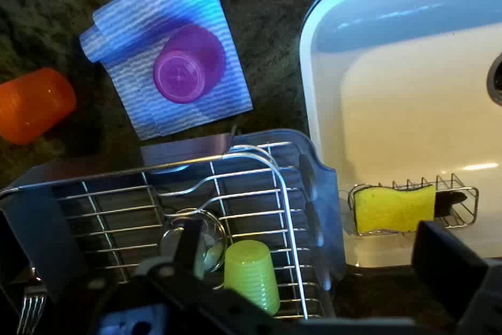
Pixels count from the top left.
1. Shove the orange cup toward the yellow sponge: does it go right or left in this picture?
Right.
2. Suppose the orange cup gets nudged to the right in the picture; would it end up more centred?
Yes.
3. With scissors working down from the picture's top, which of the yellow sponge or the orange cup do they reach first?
The orange cup.
